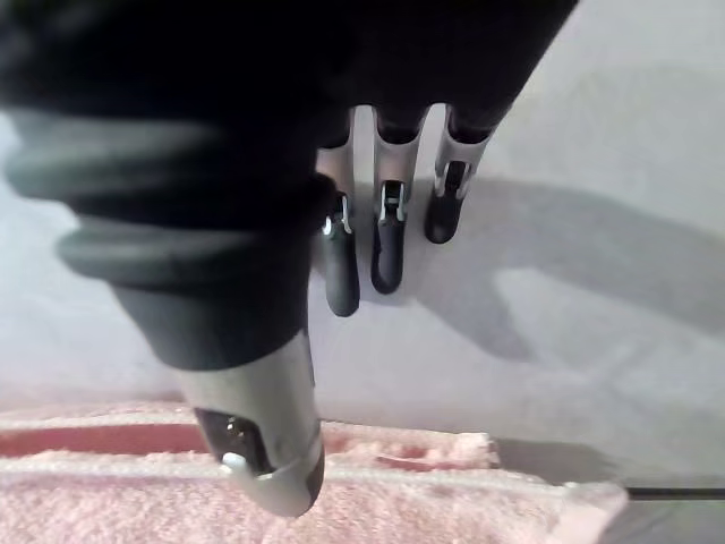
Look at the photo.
The actual distance between the surface at <699, 84> and the surface at <664, 217> is close to 0.046 m.
In camera coordinates, the surface at <664, 217> has a depth of 0.130 m.
Of the surface at <699, 84> and the surface at <694, 346>, the one sitting further away is the surface at <694, 346>.
